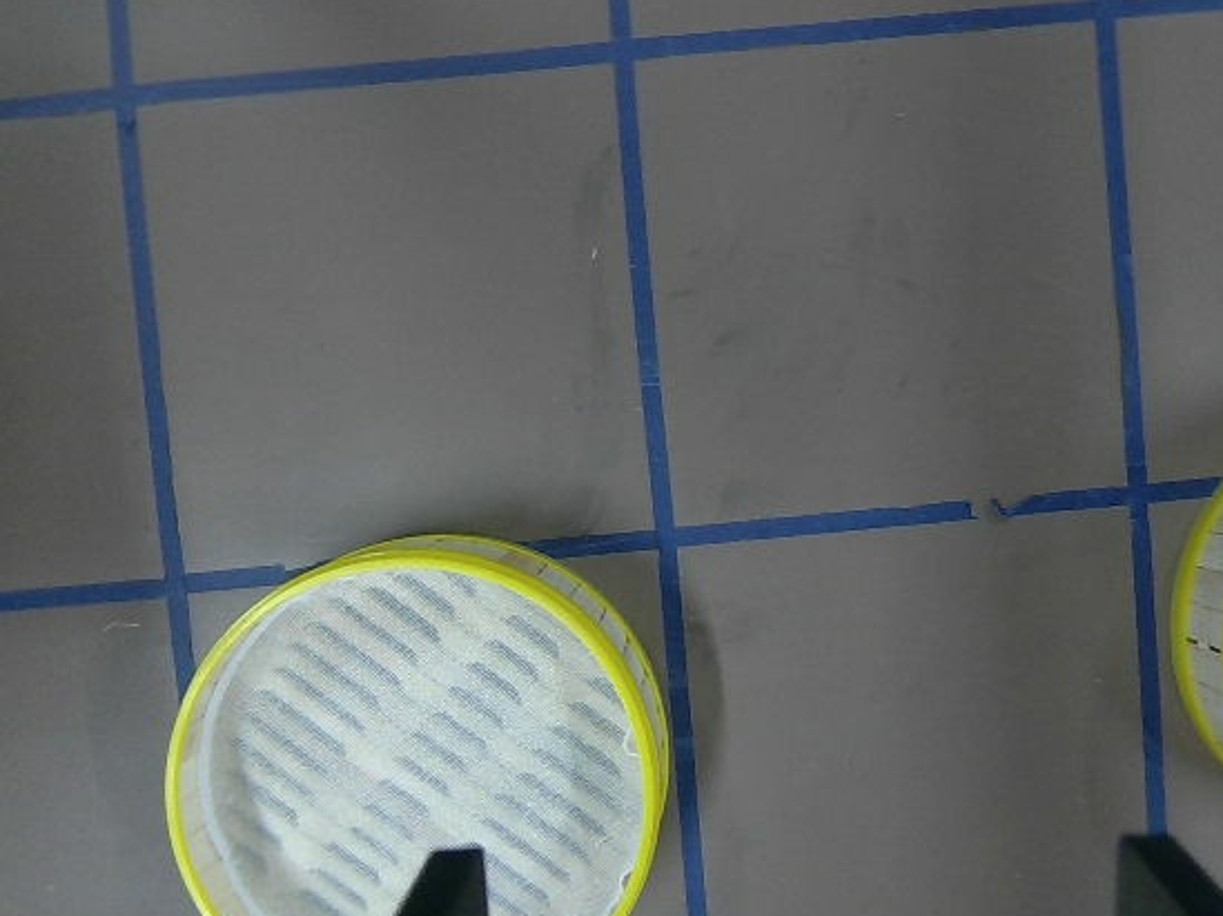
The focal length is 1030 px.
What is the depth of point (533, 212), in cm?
50.6
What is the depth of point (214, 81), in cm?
49.9
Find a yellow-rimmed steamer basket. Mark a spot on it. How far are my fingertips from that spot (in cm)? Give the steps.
Where the fingertips would meet: pixel (796, 866), depth ≈ 16.0 cm
Yellow-rimmed steamer basket: pixel (437, 692), depth ≈ 49.3 cm
Forward = object depth - fingertip depth = 49.3 - 16.0 = 33.3 cm
Right of the fingertips ≈ -14.9 cm
Down from the fingertips ≈ 4.2 cm
Total distance = √(forward² + right² + down²) = √(33.3² + (-14.9)² + 4.2²) = 36.7 cm
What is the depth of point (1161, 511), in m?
0.521
